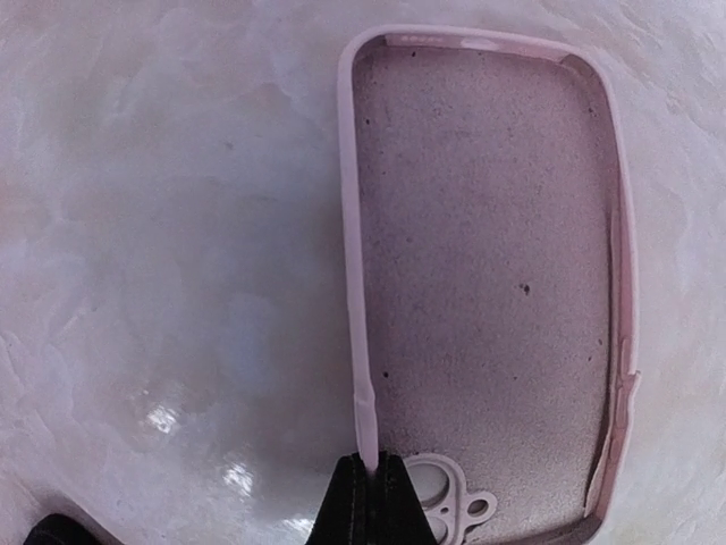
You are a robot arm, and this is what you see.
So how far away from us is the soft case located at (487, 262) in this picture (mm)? Approximately 97 millimeters.
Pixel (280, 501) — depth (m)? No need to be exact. Approximately 0.10 meters.
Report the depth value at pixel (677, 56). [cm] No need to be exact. Approximately 10 centimeters.
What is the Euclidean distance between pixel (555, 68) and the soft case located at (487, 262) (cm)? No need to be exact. Approximately 6 centimeters.
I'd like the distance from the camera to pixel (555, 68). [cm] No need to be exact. Approximately 10 centimeters.
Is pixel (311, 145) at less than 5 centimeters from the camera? Nope.
